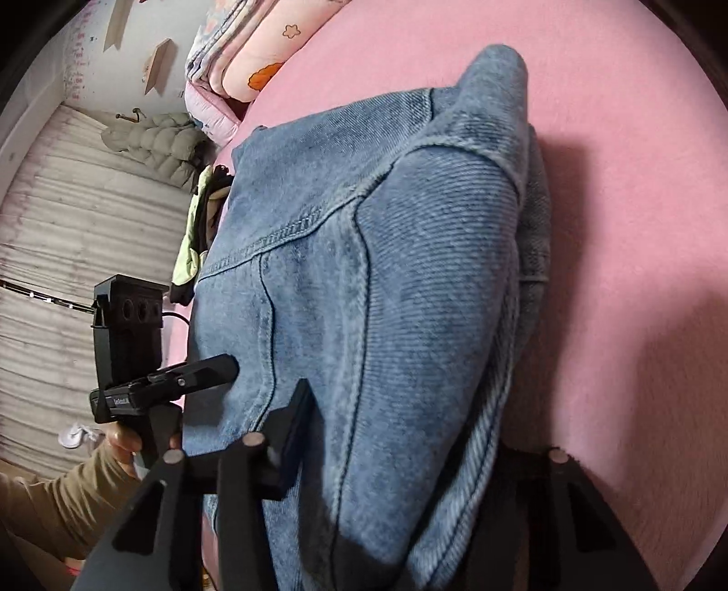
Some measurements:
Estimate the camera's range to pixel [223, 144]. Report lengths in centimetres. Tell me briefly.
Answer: Looks like 109.8 centimeters.
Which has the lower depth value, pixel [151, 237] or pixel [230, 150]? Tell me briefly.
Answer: Pixel [230, 150], by the look of it.
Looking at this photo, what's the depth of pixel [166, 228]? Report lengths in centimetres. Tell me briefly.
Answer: Pixel [166, 228] sits about 163.7 centimeters away.
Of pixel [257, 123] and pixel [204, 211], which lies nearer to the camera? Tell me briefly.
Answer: Pixel [204, 211] is nearer.
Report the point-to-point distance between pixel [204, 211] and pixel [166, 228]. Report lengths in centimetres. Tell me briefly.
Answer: Best guess: 170.0 centimeters.
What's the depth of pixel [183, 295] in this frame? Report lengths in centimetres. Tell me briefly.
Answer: About 57.5 centimeters.
